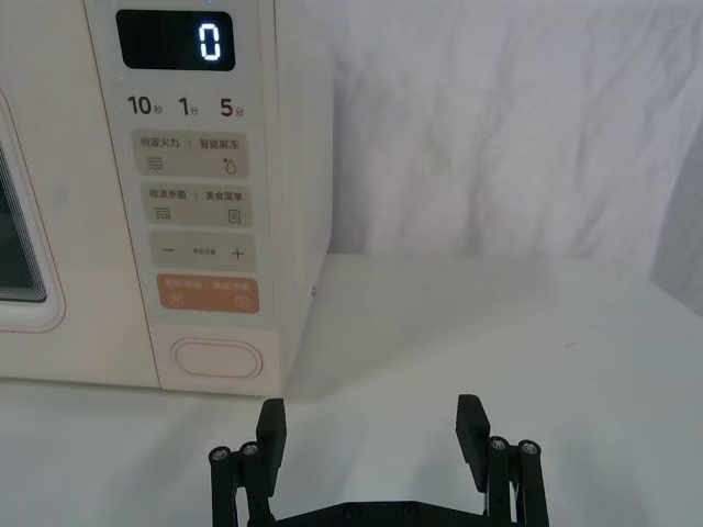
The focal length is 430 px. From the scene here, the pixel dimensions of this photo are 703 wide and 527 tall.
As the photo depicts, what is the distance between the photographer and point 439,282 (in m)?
0.475

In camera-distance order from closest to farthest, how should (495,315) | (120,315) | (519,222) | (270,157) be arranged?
(270,157) → (120,315) → (495,315) → (519,222)

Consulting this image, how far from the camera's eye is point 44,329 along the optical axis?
270mm

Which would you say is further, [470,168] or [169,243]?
[470,168]

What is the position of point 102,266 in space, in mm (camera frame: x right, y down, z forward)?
(-144, -2, 246)

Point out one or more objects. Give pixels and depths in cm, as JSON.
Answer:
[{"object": "button", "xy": [216, 358], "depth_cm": 26.8}]

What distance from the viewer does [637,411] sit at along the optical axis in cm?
29.4

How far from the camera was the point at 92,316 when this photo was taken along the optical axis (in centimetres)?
26.2

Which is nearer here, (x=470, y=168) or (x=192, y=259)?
(x=192, y=259)

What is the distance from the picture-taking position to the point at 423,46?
503mm

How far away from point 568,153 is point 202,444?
531 mm

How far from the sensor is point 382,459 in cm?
25.2

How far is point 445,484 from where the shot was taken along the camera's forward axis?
0.778 ft

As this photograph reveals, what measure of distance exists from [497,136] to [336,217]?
229 mm

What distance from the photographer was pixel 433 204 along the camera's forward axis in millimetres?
577

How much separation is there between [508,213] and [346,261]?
234 millimetres

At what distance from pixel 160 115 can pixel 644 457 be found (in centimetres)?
33.0

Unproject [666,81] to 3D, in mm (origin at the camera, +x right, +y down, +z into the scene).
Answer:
(375, -228, 517)
